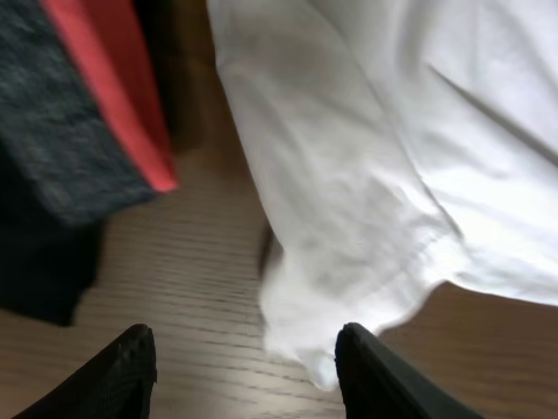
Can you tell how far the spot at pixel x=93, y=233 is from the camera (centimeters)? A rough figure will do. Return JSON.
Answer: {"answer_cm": 19}
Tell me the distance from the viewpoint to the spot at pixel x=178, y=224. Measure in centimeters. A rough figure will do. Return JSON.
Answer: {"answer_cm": 20}
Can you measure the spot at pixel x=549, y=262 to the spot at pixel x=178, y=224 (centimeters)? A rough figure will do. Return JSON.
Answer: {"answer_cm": 20}
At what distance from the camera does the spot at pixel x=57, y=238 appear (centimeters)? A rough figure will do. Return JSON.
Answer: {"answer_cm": 14}
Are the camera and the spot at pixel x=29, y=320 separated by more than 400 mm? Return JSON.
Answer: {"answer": false}
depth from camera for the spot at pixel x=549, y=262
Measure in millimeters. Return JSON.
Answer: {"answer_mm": 214}
